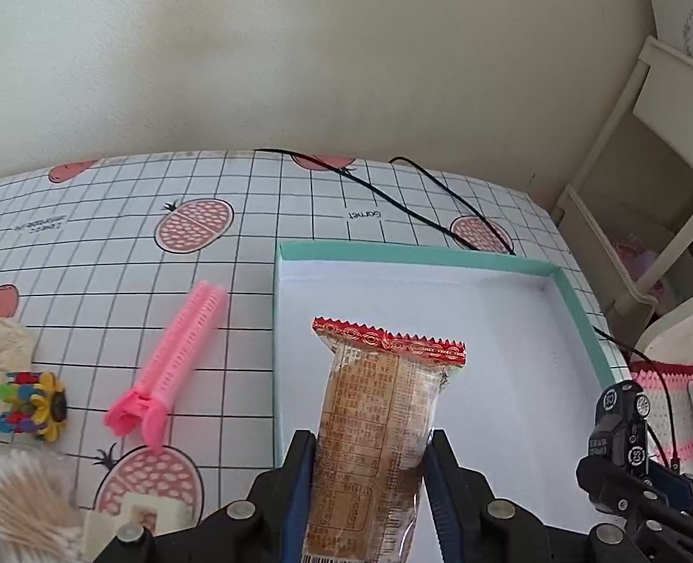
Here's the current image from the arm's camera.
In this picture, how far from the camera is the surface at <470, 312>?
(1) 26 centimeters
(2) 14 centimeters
1
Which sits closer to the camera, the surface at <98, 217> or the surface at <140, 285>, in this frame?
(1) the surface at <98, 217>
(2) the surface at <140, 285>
2
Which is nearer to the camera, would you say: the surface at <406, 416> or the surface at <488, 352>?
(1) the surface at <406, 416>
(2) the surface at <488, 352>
1
